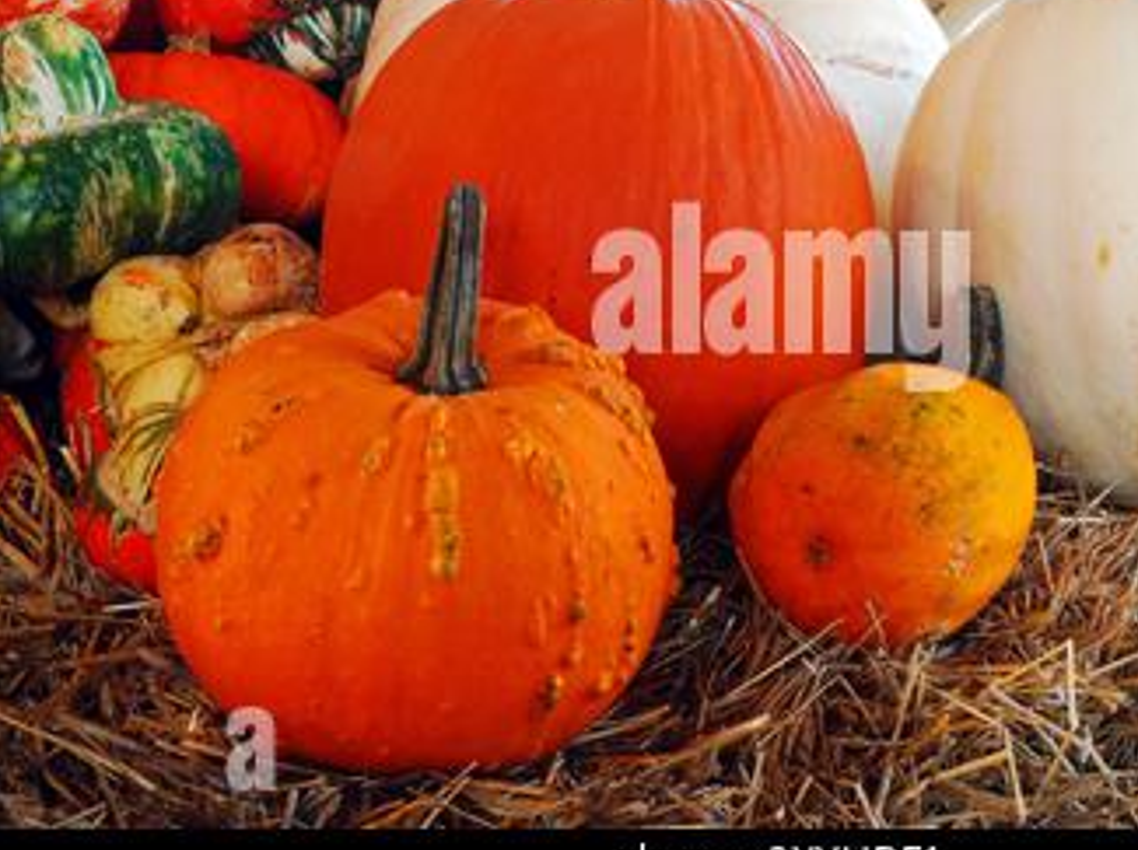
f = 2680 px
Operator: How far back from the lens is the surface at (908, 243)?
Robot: 145 centimetres
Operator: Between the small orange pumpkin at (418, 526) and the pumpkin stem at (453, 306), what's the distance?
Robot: 10 centimetres
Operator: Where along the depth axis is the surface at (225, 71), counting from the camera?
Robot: 159 centimetres
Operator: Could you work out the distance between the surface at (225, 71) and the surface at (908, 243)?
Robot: 44 centimetres
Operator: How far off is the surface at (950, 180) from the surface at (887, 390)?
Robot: 22 centimetres
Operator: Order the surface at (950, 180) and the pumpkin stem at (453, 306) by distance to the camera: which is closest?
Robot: the pumpkin stem at (453, 306)
